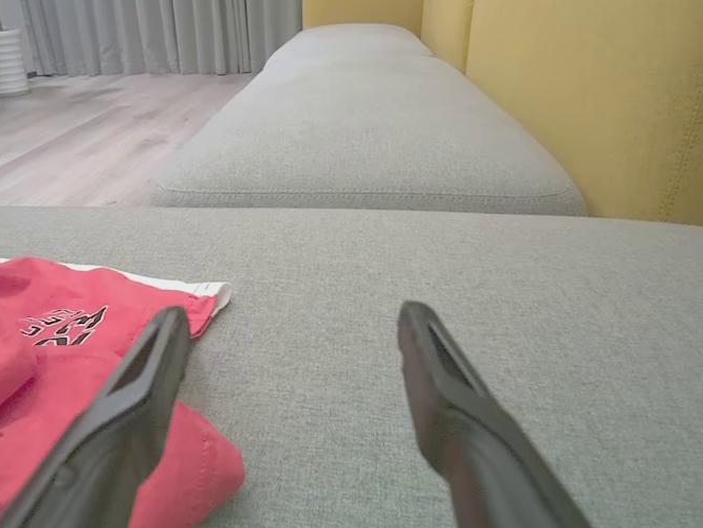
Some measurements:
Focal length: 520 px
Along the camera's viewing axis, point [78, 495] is 2.4 inches out.
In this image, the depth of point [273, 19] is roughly 139.3 inches.
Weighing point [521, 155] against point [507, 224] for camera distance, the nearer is point [507, 224].
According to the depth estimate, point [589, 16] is 30.1 inches from the camera.
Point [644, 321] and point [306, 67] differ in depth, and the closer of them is point [644, 321].
